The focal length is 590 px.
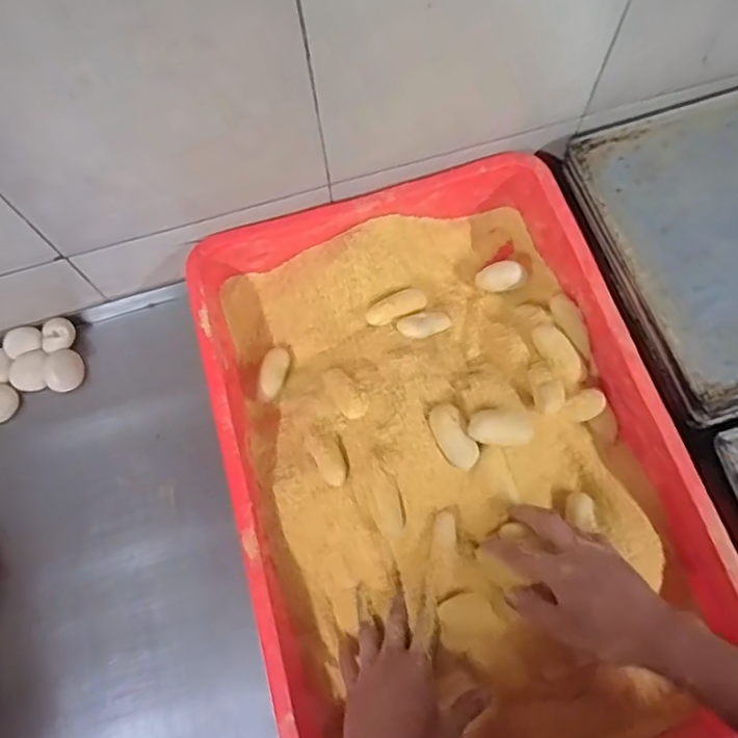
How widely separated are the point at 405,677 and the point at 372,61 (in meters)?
0.518

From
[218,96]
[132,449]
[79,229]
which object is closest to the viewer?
[218,96]

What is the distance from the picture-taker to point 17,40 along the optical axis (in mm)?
418

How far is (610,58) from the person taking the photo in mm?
598

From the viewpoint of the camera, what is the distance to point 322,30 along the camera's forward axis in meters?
0.477

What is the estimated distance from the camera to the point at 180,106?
0.493 meters

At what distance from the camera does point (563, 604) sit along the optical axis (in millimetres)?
460

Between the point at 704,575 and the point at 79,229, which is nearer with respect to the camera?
the point at 704,575

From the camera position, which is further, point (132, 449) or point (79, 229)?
point (132, 449)

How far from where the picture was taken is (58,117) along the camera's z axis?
0.484 meters

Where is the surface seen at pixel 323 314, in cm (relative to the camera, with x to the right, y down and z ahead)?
(-5.2, -6.3, 68.9)

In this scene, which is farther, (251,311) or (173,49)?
(251,311)

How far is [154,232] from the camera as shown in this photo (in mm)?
647

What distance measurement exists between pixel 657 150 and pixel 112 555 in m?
0.759

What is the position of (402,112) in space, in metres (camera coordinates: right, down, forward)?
(0.034, -0.256, 0.594)

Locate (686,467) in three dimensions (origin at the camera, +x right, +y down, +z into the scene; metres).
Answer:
(0.292, 0.090, 0.546)

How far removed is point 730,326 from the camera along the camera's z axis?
0.605 m

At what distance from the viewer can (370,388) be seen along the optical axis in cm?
60.0

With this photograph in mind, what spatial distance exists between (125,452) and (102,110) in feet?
1.223

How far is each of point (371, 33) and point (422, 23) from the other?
46mm

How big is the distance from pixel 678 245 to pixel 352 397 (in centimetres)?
38.4

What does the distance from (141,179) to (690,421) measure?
0.587 meters

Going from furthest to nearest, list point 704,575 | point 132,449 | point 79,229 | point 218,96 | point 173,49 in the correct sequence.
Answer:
point 132,449, point 79,229, point 704,575, point 218,96, point 173,49
